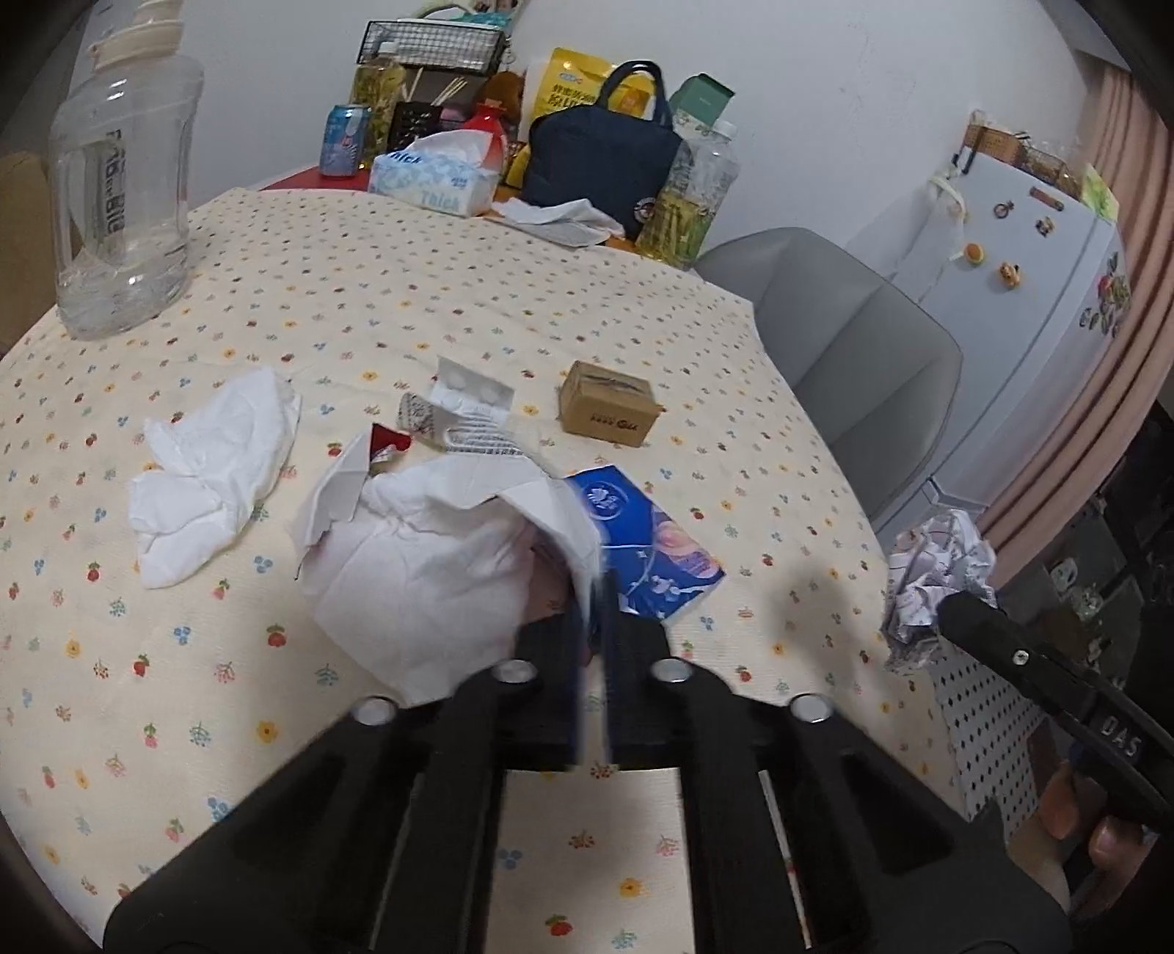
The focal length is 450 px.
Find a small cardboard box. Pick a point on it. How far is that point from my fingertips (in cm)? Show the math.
Where the fingertips would meet: at (585, 588), depth ~ 13.1 cm
Small cardboard box: at (601, 402), depth ~ 22.5 cm
Ahead = object depth - fingertip depth = 22.5 - 13.1 = 9.4 cm
Right of the fingertips ~ 0.8 cm
Down from the fingertips ~ -6.9 cm
Total distance = sqrt(ahead**2 + right**2 + down**2) = sqrt(9.4**2 + 0.8**2 + (-6.9)**2) = 11.7 cm
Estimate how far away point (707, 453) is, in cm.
27.1
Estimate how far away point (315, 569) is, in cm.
13.5
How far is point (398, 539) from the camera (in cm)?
15.0
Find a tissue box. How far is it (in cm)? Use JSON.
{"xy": [430, 180], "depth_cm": 40.3}
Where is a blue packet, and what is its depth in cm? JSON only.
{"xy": [662, 568], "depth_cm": 16.1}
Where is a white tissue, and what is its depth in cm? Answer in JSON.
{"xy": [221, 459], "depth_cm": 13.1}
